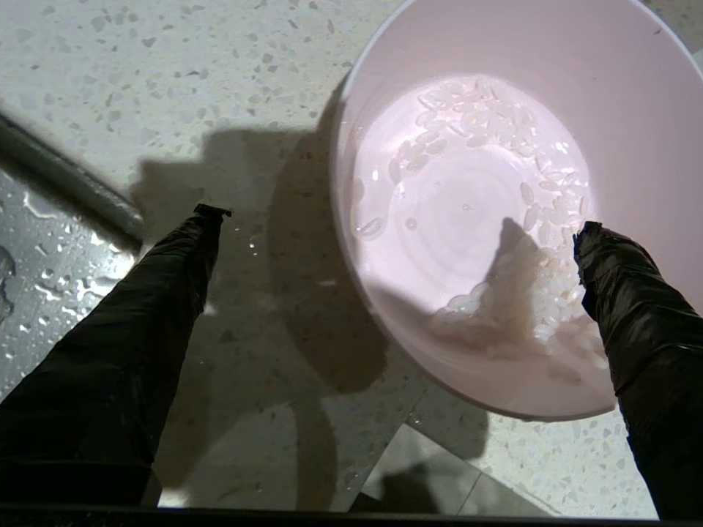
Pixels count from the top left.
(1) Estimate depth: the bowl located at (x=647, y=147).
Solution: 150 mm
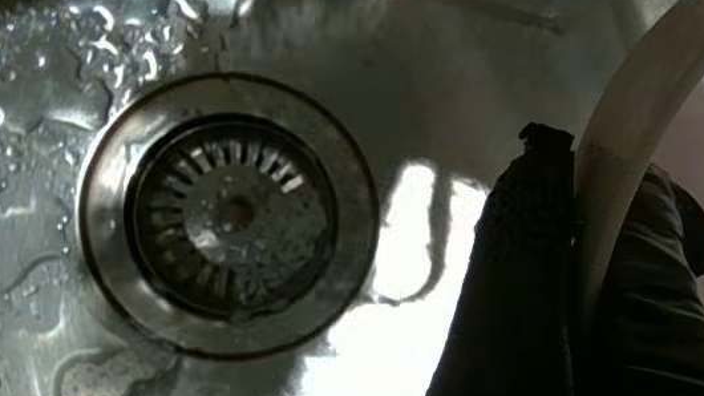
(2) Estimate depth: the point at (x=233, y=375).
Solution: 359 mm
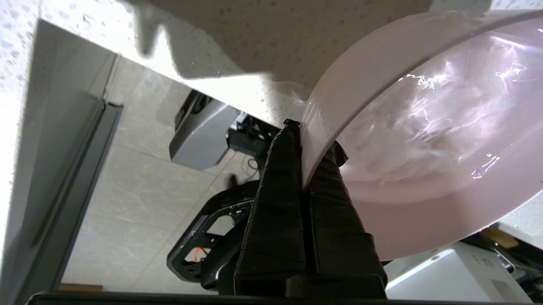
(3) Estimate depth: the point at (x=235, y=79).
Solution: 213 mm
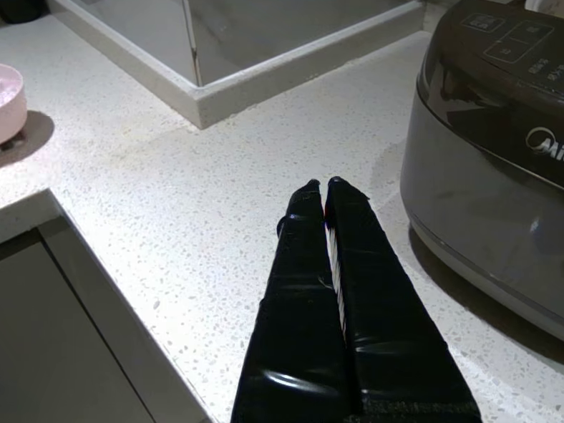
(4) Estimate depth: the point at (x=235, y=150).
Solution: 504 mm
